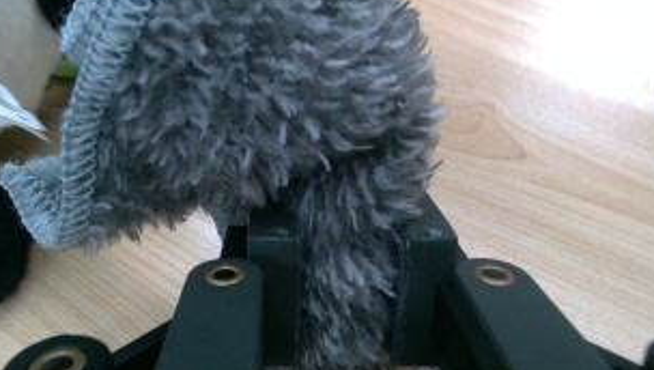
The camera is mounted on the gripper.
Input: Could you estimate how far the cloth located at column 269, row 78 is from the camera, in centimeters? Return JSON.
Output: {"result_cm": 7.5}
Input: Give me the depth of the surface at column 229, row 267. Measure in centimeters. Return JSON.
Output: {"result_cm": 7.4}
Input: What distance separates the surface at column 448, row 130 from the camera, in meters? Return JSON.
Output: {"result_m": 0.189}
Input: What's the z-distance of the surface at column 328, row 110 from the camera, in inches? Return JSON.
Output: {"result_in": 3.1}
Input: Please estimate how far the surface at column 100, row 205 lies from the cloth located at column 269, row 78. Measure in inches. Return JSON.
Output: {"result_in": 1.5}
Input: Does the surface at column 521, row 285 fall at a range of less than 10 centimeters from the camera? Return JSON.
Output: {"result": true}
